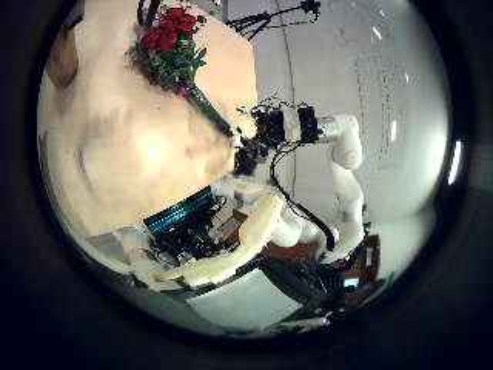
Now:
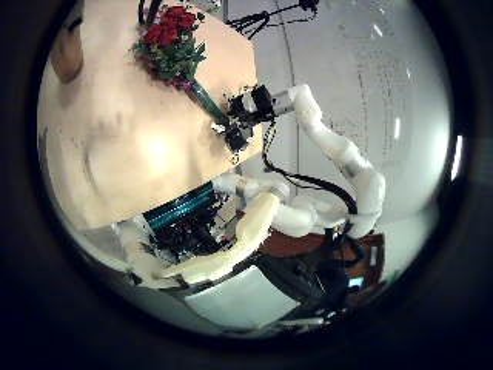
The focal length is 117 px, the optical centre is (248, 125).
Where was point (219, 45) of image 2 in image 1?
[219, 47]
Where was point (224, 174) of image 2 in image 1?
[222, 179]
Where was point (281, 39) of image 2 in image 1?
[281, 40]
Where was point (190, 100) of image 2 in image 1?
[188, 106]
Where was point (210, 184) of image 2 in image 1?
[208, 188]
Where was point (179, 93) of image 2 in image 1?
[178, 98]
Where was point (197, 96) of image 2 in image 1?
[196, 101]
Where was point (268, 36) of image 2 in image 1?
[269, 37]
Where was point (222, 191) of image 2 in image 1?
[220, 195]
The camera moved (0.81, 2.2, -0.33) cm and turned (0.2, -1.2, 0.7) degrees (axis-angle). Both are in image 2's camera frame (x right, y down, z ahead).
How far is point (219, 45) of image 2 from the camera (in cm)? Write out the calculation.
Match in image 1: (219, 47)
Lens distortion: too large to triangulate
Estimated depth ≈ 48.1 cm
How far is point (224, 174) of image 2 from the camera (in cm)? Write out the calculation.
Match in image 1: (222, 179)
Lens distortion: small
Without the rotation = (222, 179) rotated by (-0.2, 1.2, -0.7) degrees = (225, 180)
Shift in y = 180 - 174 = 6 px, too small to triangulate
Estimated depth ≈ 50.8 cm
